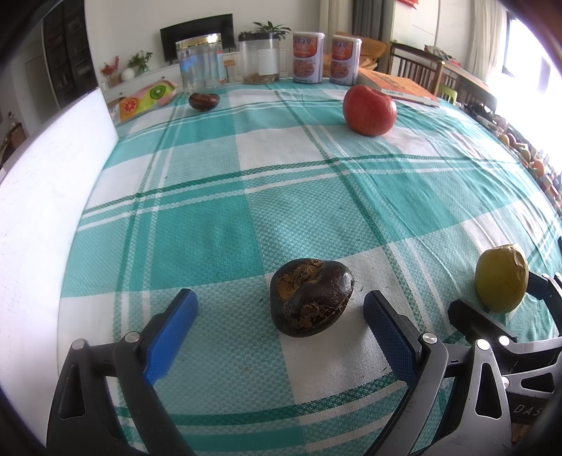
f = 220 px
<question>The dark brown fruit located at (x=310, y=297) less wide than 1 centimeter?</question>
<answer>no</answer>
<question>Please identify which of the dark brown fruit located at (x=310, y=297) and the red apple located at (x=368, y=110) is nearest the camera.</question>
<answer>dark brown fruit</answer>
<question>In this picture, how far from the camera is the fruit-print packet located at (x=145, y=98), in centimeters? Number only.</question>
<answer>29.5</answer>
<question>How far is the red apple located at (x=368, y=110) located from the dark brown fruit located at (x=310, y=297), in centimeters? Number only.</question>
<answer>21.3</answer>
